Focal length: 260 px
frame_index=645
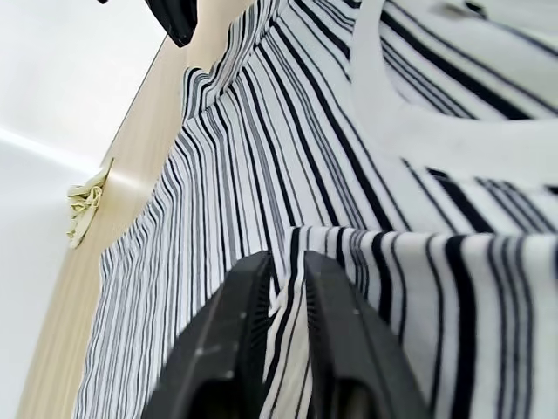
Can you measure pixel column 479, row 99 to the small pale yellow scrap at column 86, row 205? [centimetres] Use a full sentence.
The distance from pixel column 479, row 99 to the small pale yellow scrap at column 86, row 205 is 67.4 centimetres.
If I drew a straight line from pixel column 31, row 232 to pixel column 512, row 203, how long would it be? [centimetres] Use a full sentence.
The segment joining pixel column 31, row 232 and pixel column 512, row 203 has a length of 94.4 centimetres.
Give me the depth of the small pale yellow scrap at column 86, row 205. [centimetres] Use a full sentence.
The distance between the lens and the small pale yellow scrap at column 86, row 205 is 56.0 centimetres.
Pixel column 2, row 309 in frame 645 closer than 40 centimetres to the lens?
Nope.
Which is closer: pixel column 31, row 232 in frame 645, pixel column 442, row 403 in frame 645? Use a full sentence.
Of pixel column 442, row 403 in frame 645 and pixel column 31, row 232 in frame 645, the one nearer the lens is pixel column 442, row 403 in frame 645.
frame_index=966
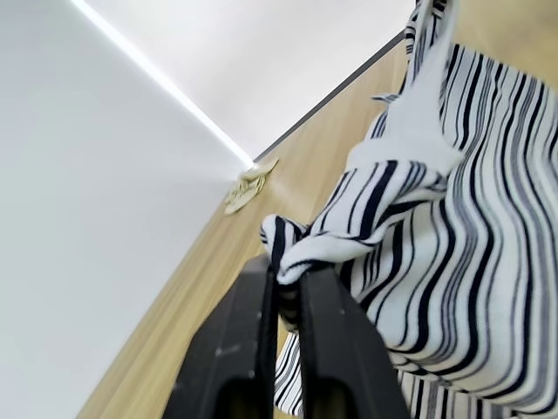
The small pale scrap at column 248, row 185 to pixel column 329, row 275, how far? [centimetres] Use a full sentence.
The distance from the small pale scrap at column 248, row 185 to pixel column 329, row 275 is 76.0 centimetres.
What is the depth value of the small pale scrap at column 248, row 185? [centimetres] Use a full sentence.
The small pale scrap at column 248, row 185 lies at roughly 81.3 centimetres from the camera.
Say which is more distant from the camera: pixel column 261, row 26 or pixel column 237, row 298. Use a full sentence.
Ranking pixel column 261, row 26 and pixel column 237, row 298 by depth, the farther comes out as pixel column 261, row 26.
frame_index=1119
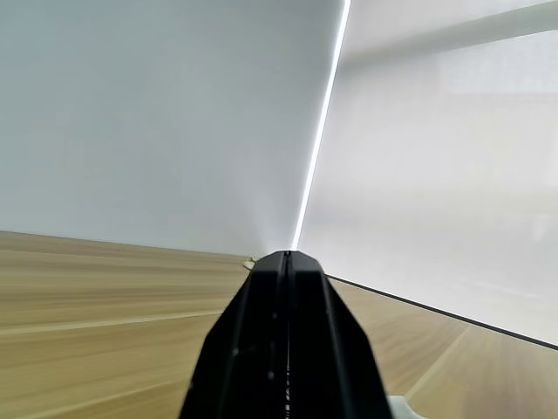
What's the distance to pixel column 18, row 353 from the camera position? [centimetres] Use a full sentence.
Pixel column 18, row 353 has a depth from the camera of 20.3 centimetres.
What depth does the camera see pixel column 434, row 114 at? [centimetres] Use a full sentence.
The estimated depth of pixel column 434, row 114 from the camera is 83.6 centimetres.
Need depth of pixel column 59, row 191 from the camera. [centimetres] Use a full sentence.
From where the picture was taken, pixel column 59, row 191 is about 57.1 centimetres away.
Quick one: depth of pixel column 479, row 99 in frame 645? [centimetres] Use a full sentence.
Pixel column 479, row 99 in frame 645 has a depth from the camera of 8.3 centimetres.
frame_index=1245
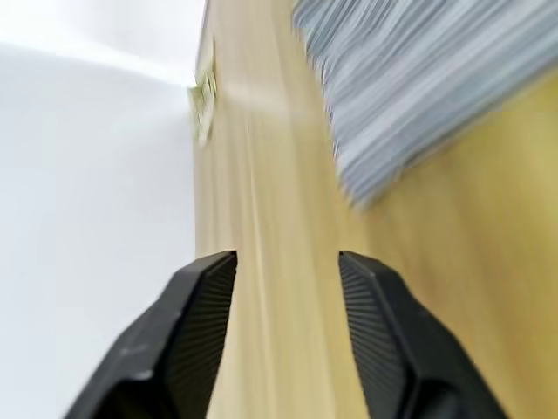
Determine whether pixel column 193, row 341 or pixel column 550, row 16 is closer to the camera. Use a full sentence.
Of pixel column 550, row 16 and pixel column 193, row 341, the one nearer the lens is pixel column 193, row 341.
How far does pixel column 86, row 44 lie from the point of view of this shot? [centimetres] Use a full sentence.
The estimated depth of pixel column 86, row 44 from the camera is 75.9 centimetres.
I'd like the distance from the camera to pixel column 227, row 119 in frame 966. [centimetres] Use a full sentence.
Along the camera's viewing axis, pixel column 227, row 119 in frame 966 is 96.9 centimetres out.
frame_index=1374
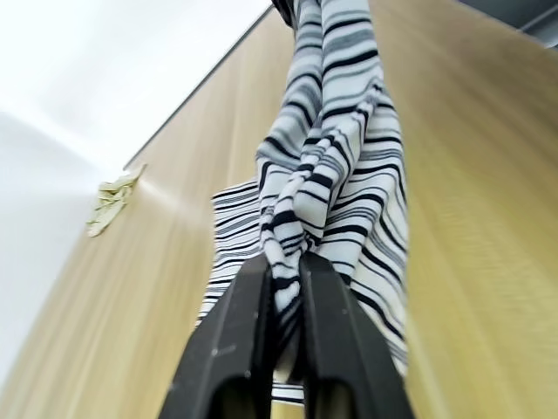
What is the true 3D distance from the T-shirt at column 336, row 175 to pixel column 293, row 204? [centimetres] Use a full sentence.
The estimated distance from pixel column 293, row 204 to the T-shirt at column 336, row 175 is 1.9 centimetres.
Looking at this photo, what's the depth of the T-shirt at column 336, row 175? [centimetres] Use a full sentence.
From the viewpoint of this photo, the T-shirt at column 336, row 175 is 9.2 centimetres away.
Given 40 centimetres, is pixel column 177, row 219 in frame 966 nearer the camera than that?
Nope.
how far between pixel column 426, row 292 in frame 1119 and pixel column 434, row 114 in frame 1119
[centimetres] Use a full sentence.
Going straight from pixel column 426, row 292 in frame 1119 to pixel column 434, row 114 in frame 1119 covers 55.9 centimetres.
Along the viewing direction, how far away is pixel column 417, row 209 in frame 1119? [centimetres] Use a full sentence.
Measured from the camera, pixel column 417, row 209 in frame 1119 is 84.9 centimetres away.
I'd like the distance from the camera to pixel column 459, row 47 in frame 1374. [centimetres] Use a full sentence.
Along the camera's viewing axis, pixel column 459, row 47 in frame 1374 is 21.1 centimetres out.
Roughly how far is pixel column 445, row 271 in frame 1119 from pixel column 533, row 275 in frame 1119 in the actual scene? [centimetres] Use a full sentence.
Pixel column 445, row 271 in frame 1119 and pixel column 533, row 275 in frame 1119 are 19.6 centimetres apart.
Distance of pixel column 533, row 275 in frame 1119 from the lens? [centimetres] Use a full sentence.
Along the camera's viewing axis, pixel column 533, row 275 in frame 1119 is 67.8 centimetres out.
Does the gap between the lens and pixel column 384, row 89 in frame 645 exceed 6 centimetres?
Yep.
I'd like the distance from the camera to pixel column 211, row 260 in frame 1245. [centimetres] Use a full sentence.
The z-distance from the camera to pixel column 211, row 260 in frame 1245 is 8.5 centimetres.
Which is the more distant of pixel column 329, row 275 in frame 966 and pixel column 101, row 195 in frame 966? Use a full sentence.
Between pixel column 329, row 275 in frame 966 and pixel column 101, row 195 in frame 966, the object deeper in the scene is pixel column 101, row 195 in frame 966.
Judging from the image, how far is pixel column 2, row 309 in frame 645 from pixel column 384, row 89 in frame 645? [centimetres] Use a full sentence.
A straight line from pixel column 2, row 309 in frame 645 to pixel column 384, row 89 in frame 645 would be 86.2 centimetres long.
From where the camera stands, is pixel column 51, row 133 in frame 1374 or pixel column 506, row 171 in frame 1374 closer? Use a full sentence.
From the camera's viewpoint, the closer of pixel column 51, row 133 in frame 1374 and pixel column 506, row 171 in frame 1374 is pixel column 506, row 171 in frame 1374.
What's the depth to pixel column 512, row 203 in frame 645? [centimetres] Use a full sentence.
Along the camera's viewing axis, pixel column 512, row 203 in frame 645 is 7.0 centimetres out.
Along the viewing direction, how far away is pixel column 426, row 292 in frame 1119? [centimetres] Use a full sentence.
The depth at pixel column 426, row 292 in frame 1119 is 81.5 centimetres.
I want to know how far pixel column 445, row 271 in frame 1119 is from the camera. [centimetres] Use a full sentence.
The camera sees pixel column 445, row 271 in frame 1119 at a depth of 79.3 centimetres.
